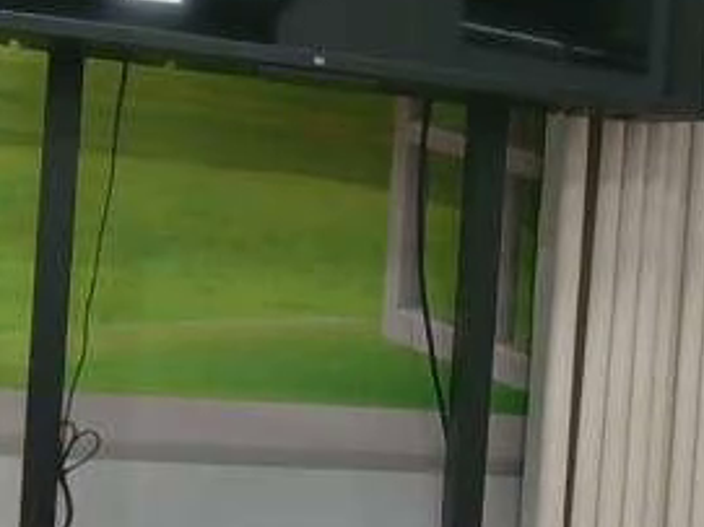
Point (x=679, y=406) has a depth from the camera of 1.30 m.
The distance between the lens and point (x=271, y=94) is 1.35 m.
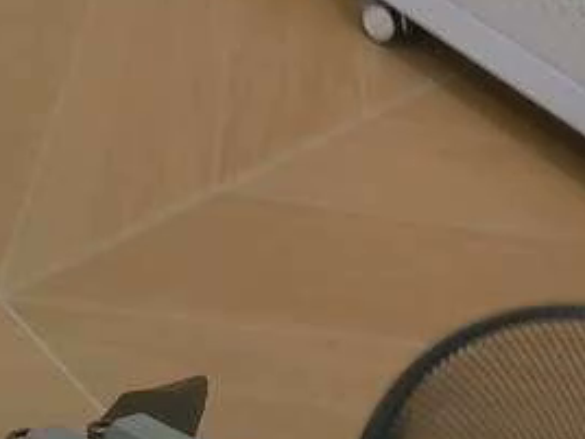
Point (x=46, y=234) has a depth from the camera of 0.67 m.
The distance between the lens and point (x=103, y=108) is 0.79 m.
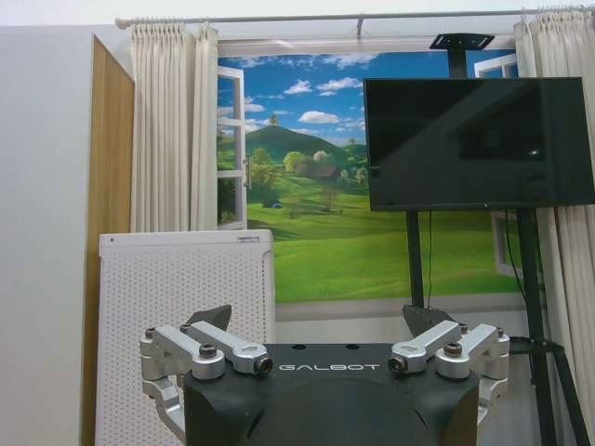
Point (x=514, y=311) has a depth from the camera of 1.69 m.
The distance between the lens and point (x=19, y=235) is 1.20 m.
